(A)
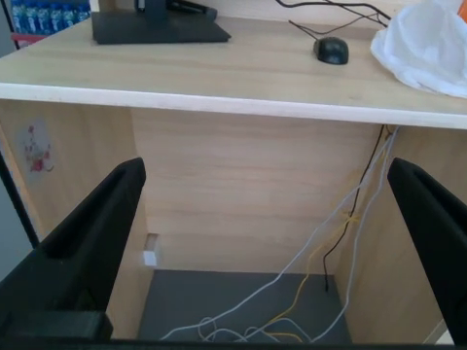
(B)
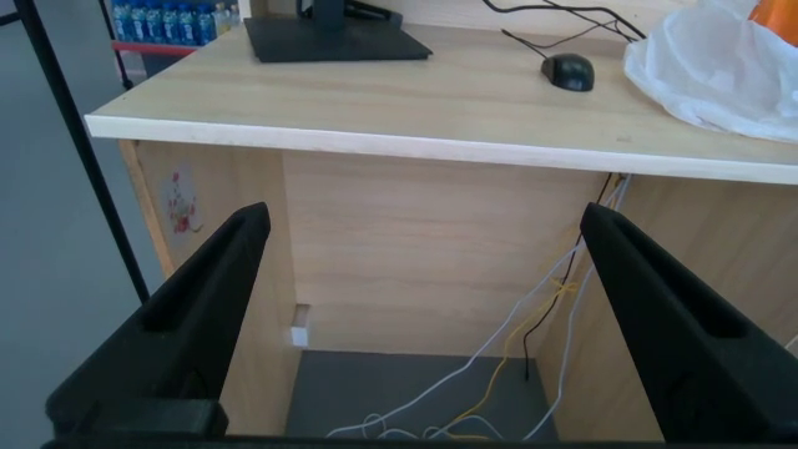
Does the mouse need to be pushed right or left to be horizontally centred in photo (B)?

left

